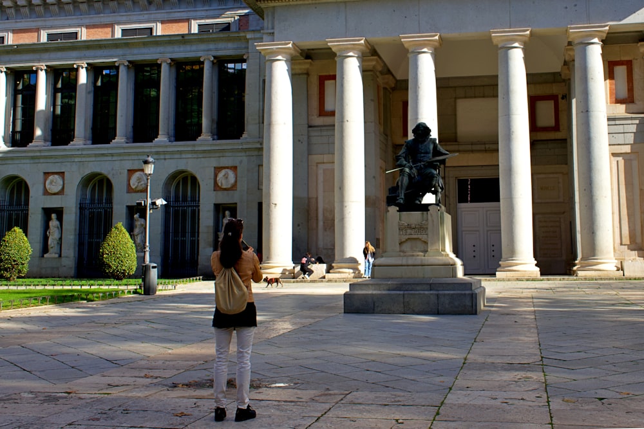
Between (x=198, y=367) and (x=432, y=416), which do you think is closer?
(x=432, y=416)

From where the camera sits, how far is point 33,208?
38.8 metres

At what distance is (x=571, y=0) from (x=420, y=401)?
2626cm

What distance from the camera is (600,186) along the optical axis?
27.0 m

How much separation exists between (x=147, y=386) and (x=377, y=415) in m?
2.80

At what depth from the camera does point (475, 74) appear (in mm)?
36781

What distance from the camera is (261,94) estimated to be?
36.6m

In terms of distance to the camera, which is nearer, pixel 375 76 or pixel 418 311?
pixel 418 311

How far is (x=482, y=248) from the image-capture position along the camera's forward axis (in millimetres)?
37188

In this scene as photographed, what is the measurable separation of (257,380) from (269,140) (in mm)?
23464

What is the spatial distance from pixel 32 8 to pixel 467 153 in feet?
90.3

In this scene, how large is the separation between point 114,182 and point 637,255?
27.6 metres

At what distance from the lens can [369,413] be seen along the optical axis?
18.5 ft

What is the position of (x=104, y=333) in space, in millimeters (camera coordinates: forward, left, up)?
(11609, 3792, -2078)

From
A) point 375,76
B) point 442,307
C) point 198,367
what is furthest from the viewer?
point 375,76

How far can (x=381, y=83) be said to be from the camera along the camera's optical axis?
117 ft

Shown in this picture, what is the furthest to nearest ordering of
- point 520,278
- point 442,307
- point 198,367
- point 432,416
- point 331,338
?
point 520,278 > point 442,307 > point 331,338 > point 198,367 > point 432,416

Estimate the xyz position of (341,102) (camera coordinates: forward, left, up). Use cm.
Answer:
(2945, -87, 496)

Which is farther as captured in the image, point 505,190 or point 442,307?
point 505,190

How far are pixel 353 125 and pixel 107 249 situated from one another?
1216 cm

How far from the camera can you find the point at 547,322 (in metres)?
12.2

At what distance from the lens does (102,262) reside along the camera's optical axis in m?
29.6

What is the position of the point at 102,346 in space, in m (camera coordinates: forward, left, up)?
(10.05, 3.32, -2.00)
